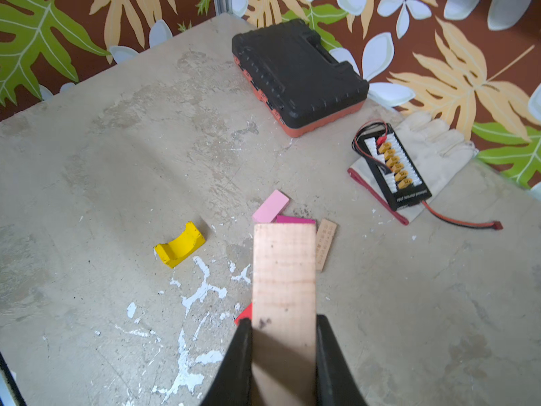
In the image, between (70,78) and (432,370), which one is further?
(70,78)

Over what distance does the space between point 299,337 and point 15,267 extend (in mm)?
442

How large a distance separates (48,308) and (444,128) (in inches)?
28.27

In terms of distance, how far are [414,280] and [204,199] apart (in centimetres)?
34.4

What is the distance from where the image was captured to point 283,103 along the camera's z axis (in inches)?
16.14

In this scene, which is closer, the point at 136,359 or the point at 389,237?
the point at 136,359

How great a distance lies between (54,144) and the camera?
16.74 inches

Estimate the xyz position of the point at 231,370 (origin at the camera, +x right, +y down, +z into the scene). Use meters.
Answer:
(-0.012, 0.047, 0.069)

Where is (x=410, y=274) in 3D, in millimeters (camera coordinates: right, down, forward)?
(209, 99, 333)

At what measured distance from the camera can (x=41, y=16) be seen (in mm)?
442

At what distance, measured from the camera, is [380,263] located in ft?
1.113

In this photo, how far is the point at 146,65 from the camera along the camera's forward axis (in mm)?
537

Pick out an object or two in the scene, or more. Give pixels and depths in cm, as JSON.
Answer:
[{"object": "plain wood bar", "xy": [284, 271], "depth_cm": 8.8}]

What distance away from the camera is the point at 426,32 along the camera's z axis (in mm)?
403

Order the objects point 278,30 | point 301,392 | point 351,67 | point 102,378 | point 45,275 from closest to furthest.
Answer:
point 301,392 < point 102,378 < point 45,275 < point 351,67 < point 278,30

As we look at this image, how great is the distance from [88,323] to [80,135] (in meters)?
0.317

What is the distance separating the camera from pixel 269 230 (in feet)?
0.300

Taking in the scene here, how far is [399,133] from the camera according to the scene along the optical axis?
17.02 inches
